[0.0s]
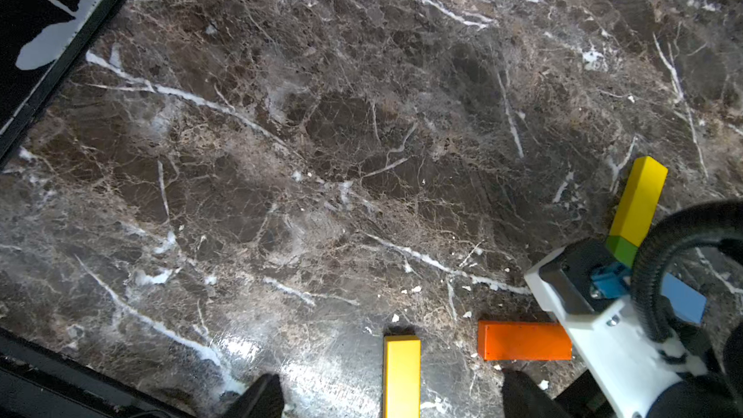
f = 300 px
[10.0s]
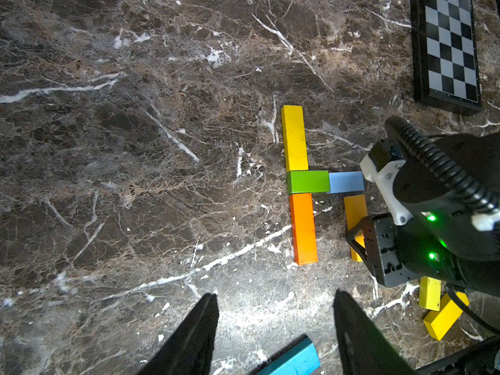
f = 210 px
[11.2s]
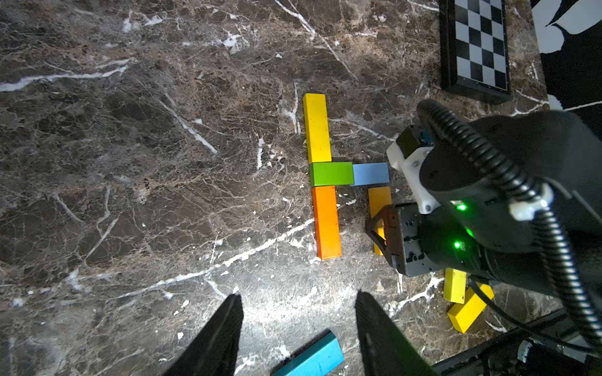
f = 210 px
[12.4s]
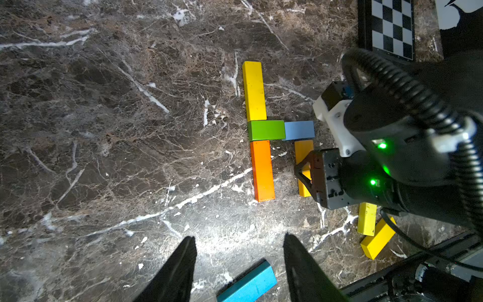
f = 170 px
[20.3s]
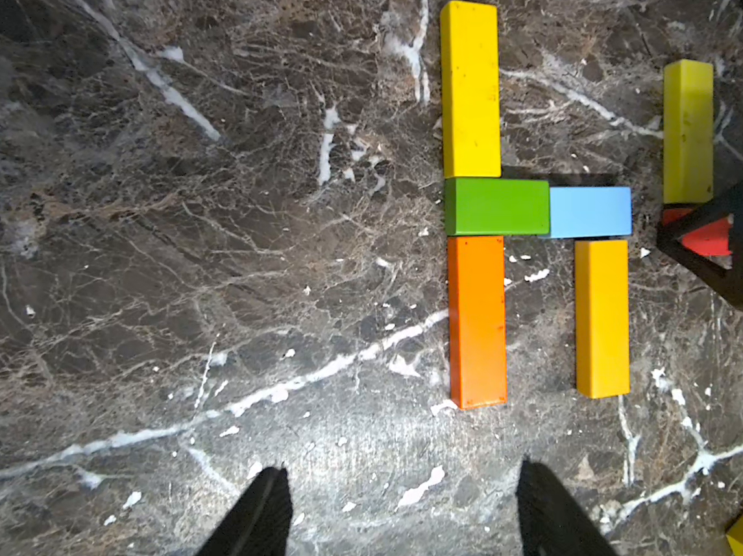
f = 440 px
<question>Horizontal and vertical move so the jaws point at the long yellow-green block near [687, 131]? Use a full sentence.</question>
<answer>Pointing the fingers straight at the long yellow-green block near [687, 131] calls for a shift of 7.6 in to the right and 0.6 in up.</answer>
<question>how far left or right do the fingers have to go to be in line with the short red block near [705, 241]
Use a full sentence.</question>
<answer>To be in line with the short red block near [705, 241], the fingertips should slide 7.5 in to the right.</answer>
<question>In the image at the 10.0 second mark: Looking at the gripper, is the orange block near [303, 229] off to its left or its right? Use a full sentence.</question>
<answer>The lateral correction needed for the orange block near [303, 229] is to the right.</answer>
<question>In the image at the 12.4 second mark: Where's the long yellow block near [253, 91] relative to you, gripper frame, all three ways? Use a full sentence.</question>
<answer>Using the gripper's own axes, the move from the fingertips to the long yellow block near [253, 91] is 1.0 in to the right, 1.5 in up and 8.6 in forward.</answer>
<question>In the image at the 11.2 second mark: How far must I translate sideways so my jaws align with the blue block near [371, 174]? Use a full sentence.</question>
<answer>The left-right offset of the blue block near [371, 174] with respect to the end effector is 4.3 in to the right.</answer>
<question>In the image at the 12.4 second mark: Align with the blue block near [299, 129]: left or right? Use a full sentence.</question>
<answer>In the photo, the blue block near [299, 129] is found to the right of the gripper.</answer>
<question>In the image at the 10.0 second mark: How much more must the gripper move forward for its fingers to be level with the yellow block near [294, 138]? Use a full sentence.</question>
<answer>Moving straight along its axis, the tool tip reaches the level of the yellow block near [294, 138] after 9.2 in.</answer>
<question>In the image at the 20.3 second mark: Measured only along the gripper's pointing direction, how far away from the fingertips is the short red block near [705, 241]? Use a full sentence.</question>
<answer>The short red block near [705, 241] lies ahead of the gripper tips, along the gripper axis, by 7.0 in.</answer>
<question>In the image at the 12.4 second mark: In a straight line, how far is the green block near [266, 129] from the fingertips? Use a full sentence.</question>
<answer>The distance separating the green block near [266, 129] from the fingertips is 7.8 in.</answer>
